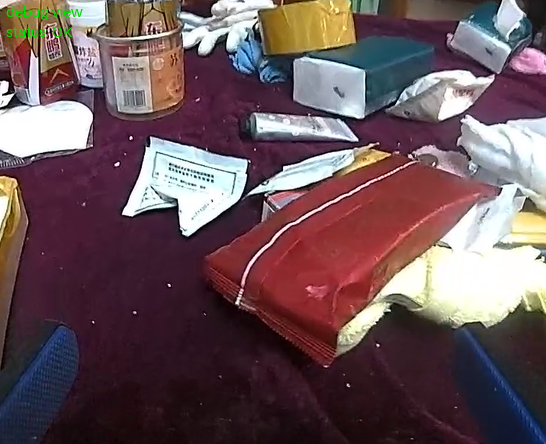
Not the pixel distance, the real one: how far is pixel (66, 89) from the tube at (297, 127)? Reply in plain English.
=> The tube at (297, 127) lies at a distance from pixel (66, 89) of about 25 centimeters.
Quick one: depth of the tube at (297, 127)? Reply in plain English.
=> Along the camera's viewing axis, the tube at (297, 127) is 35 centimeters out.
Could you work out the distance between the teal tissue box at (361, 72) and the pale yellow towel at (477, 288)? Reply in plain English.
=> The distance of the teal tissue box at (361, 72) from the pale yellow towel at (477, 288) is about 22 centimeters.
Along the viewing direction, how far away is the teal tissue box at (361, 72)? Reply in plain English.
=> The teal tissue box at (361, 72) sits 35 centimeters from the camera.
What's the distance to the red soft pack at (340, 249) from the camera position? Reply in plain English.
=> As far as I can tell, the red soft pack at (340, 249) is 19 centimeters from the camera.
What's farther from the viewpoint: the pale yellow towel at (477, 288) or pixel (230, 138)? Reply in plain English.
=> Out of the pale yellow towel at (477, 288) and pixel (230, 138), the one further from the camera is pixel (230, 138).
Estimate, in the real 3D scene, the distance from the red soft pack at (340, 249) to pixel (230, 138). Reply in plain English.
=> Straight-line distance, the red soft pack at (340, 249) to pixel (230, 138): 20 centimeters.
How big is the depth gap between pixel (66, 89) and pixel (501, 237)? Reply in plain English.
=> In this image, pixel (66, 89) is behind pixel (501, 237) by roughly 17 centimeters.
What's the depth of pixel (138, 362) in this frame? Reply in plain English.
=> Looking through the camera, pixel (138, 362) is about 20 centimeters away.
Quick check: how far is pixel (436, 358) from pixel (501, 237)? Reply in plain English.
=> The distance separating pixel (436, 358) and pixel (501, 237) is roughly 8 centimeters.
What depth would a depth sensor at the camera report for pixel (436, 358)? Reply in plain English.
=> The distance from the camera to pixel (436, 358) is 21 centimeters.
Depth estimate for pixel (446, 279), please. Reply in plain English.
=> From the viewpoint of this photo, pixel (446, 279) is 20 centimeters away.
